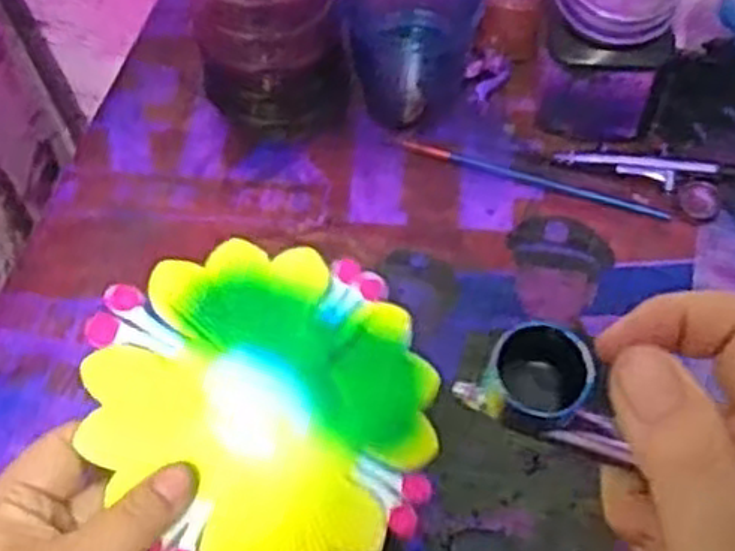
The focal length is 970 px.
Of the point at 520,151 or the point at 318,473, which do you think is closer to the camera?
the point at 318,473

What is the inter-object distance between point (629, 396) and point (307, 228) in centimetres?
32.9

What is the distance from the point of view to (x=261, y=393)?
369 millimetres

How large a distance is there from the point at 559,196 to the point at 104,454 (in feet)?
0.950

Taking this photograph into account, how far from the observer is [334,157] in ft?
1.827

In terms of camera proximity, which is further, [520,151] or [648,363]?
[520,151]

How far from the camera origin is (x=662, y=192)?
0.535m

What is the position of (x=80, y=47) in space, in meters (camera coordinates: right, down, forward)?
(-0.228, -0.181, 0.781)

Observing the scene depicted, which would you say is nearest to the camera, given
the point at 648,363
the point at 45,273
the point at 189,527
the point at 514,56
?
the point at 648,363

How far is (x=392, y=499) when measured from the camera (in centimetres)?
37.2

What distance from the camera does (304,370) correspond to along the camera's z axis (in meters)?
0.375

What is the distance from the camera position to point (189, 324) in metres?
0.371

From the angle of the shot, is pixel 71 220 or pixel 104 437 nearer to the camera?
pixel 104 437

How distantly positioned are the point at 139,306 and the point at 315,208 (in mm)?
183

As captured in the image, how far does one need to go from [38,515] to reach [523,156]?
33.4 centimetres

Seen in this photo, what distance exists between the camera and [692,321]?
9.53 inches

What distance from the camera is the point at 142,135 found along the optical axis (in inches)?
22.37

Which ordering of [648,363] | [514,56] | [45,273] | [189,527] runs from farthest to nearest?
[514,56], [45,273], [189,527], [648,363]

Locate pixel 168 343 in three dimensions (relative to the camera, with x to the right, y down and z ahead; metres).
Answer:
(-0.075, 0.026, 0.367)

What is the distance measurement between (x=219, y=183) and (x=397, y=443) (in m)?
0.226

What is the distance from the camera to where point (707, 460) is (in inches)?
8.04

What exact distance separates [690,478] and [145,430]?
0.708 feet

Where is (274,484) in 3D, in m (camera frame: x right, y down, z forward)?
(-0.034, 0.078, 0.362)
